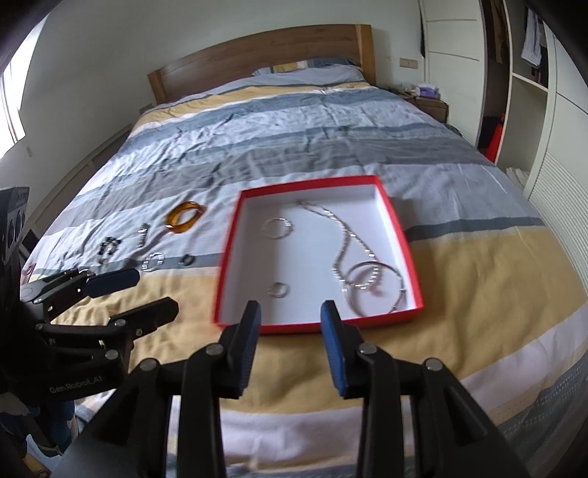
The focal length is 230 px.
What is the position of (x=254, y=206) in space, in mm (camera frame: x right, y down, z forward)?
(-57, -64, 345)

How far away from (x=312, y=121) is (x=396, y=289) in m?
0.599

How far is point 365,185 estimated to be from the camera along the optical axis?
31.1cm

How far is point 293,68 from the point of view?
4.118ft

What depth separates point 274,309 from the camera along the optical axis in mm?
241

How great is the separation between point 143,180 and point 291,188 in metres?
0.524

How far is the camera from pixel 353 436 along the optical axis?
0.131m

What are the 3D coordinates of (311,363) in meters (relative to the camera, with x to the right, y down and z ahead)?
(0.019, 0.110, 0.193)

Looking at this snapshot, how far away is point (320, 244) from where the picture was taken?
288 millimetres

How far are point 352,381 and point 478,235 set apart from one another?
306 mm

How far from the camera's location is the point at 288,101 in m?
0.901

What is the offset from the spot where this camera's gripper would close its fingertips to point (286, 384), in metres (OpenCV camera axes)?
(-0.005, 0.091, 0.054)

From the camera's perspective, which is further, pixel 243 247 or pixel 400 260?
pixel 243 247

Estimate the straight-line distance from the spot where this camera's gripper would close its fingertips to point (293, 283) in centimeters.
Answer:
13.0

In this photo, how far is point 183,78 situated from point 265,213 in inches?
73.82

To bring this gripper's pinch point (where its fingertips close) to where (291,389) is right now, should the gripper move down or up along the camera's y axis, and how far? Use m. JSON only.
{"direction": "down", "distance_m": 0.095}

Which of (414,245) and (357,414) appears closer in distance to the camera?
(357,414)

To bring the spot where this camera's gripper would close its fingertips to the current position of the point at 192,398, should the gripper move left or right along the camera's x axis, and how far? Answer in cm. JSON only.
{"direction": "left", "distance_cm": 3.1}

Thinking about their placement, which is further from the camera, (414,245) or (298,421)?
(414,245)

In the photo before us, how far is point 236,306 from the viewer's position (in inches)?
9.82

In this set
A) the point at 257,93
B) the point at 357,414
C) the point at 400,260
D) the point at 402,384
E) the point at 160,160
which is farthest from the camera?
the point at 257,93

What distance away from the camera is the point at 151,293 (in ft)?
0.913

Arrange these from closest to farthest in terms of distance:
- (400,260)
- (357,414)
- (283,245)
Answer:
(357,414) < (400,260) < (283,245)

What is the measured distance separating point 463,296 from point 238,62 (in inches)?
75.83

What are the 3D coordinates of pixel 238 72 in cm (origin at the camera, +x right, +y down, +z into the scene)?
(-40.5, -135.9, 133.4)

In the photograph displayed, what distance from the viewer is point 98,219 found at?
0.467 metres

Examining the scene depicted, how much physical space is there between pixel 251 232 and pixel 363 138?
1.274ft
